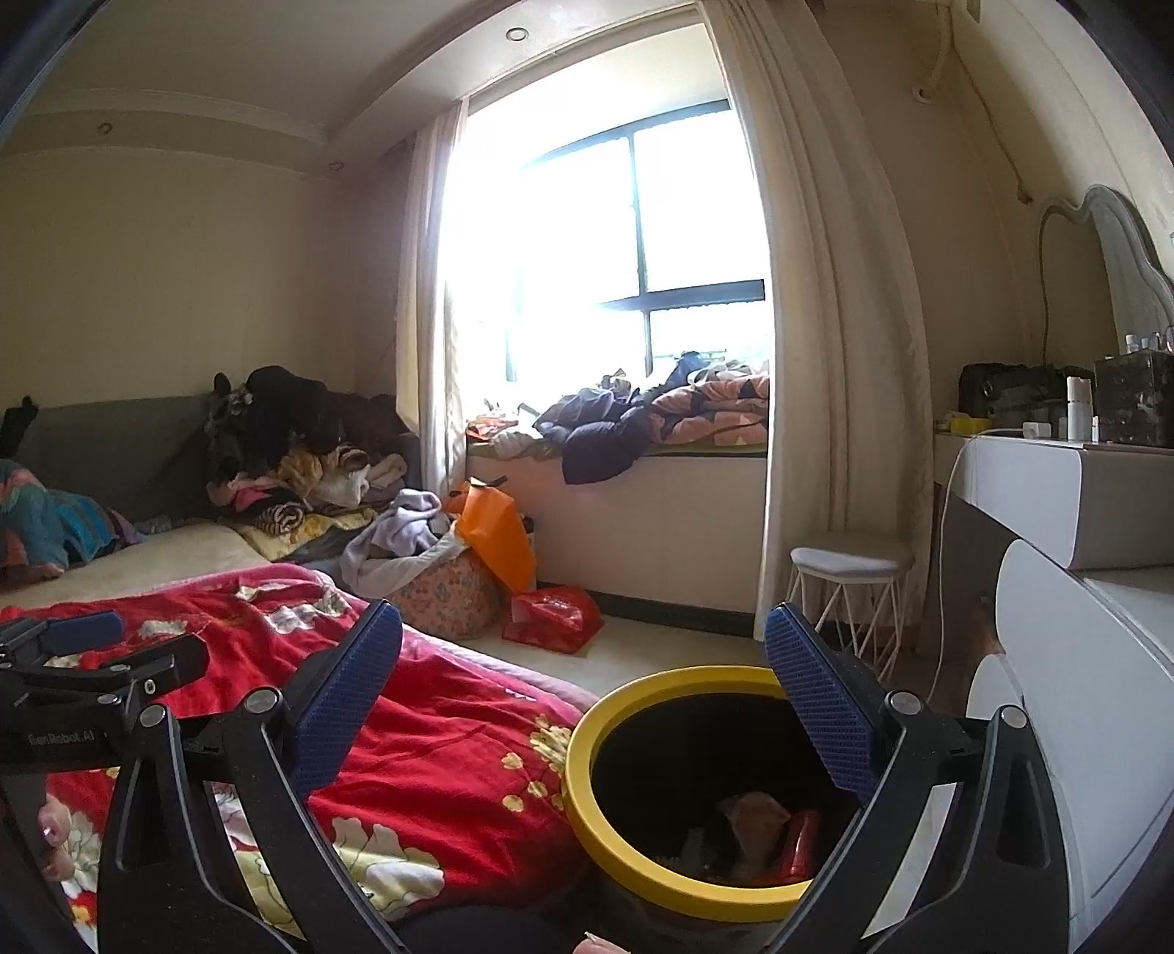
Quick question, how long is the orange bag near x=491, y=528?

0.40 m

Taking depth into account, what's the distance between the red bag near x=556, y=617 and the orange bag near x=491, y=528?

0.40 m

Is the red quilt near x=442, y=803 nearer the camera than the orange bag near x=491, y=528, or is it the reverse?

the red quilt

